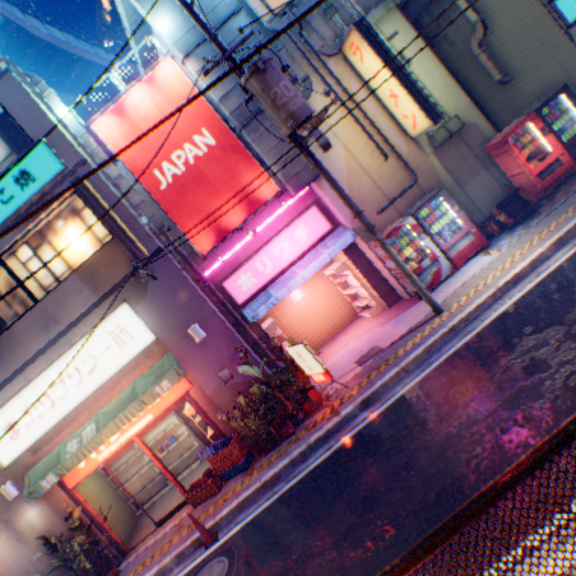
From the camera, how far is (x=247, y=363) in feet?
39.7

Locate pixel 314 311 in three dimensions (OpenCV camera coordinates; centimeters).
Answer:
(81, 87, 1740)

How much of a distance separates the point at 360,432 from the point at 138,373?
5957 mm

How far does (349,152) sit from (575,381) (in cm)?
941

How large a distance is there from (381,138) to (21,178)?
1007cm

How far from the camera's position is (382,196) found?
15140 millimetres

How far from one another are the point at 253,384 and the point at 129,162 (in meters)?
7.27

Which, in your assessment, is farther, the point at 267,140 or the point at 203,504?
the point at 267,140

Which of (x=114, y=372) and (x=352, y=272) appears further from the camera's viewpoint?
(x=352, y=272)

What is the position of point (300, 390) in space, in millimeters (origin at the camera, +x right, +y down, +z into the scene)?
(256, 2658, 12568)

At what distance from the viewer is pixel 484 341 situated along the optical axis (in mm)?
10360

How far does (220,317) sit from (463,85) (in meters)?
12.2

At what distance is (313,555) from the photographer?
25.6 feet

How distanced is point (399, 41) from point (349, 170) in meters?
3.95

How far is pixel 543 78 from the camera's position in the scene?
15432 millimetres

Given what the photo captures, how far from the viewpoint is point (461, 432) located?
26.8 feet

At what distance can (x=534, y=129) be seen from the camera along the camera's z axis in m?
14.8

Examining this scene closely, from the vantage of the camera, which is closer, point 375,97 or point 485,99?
point 375,97

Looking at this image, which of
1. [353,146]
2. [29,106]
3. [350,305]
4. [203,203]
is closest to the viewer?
[29,106]

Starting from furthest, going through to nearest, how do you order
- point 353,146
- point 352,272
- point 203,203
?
point 352,272
point 353,146
point 203,203

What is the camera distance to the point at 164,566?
10.6 meters

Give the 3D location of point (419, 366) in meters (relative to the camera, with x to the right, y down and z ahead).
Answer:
(2.82, 1.77, 11.32)

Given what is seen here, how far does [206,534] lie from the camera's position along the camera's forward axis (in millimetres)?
10445
